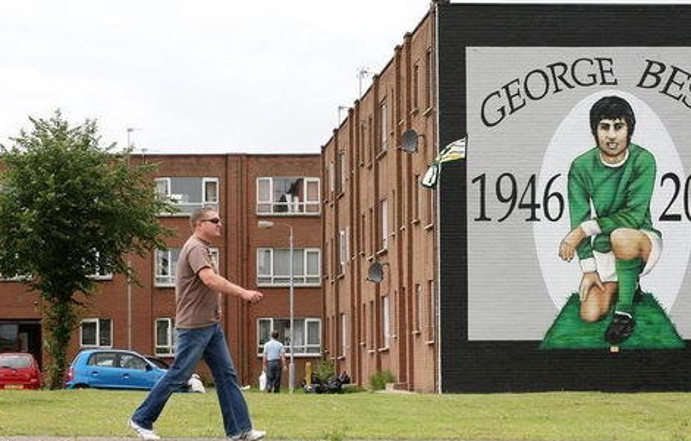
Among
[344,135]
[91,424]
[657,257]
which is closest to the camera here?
[91,424]

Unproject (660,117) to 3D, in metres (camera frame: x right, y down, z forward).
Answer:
(7.83, -2.55, 43.43)

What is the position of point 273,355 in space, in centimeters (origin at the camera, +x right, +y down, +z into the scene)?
(-199, 373, 4855)

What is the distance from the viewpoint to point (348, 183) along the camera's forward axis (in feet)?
215

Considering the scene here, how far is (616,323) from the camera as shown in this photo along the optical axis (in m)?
43.0

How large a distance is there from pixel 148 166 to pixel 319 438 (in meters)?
33.5

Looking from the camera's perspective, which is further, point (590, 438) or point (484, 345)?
point (484, 345)

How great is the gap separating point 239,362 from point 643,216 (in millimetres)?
37937

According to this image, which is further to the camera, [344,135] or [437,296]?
[344,135]

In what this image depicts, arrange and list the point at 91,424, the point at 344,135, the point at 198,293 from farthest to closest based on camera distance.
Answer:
the point at 344,135
the point at 91,424
the point at 198,293

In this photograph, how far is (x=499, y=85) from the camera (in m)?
43.7

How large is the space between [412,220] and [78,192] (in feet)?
32.8

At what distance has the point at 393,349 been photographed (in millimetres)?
52381

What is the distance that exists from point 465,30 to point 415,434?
28037 mm

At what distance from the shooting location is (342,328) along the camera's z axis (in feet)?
224

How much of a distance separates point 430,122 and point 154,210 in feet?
25.2

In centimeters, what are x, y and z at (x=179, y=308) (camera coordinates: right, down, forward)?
(-138, 73, 1464)

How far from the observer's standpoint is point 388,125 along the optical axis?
181ft

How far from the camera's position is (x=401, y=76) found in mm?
51461

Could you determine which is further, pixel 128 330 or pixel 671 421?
pixel 128 330

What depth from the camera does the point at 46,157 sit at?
44503 millimetres

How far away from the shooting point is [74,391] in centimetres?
3302

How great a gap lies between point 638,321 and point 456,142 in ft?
20.7
